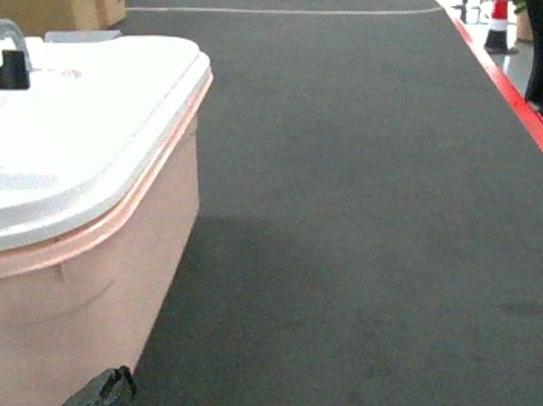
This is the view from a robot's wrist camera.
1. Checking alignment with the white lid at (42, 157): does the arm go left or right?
Pretty sure it's left.
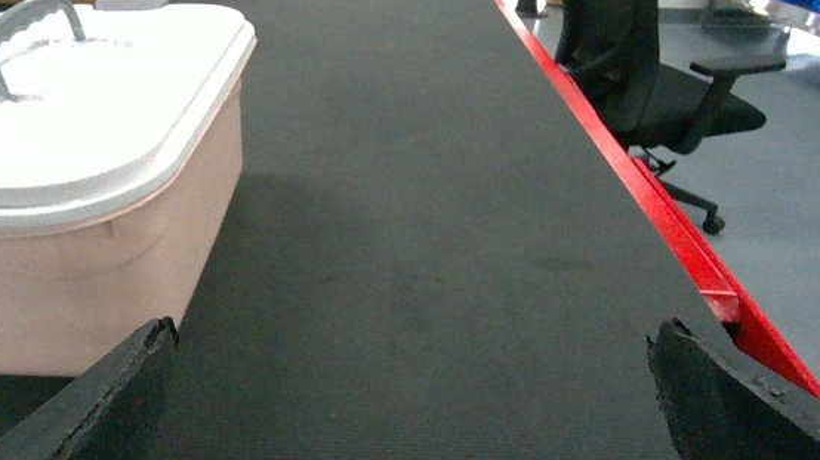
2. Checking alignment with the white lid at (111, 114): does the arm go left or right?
Pretty sure it's left.
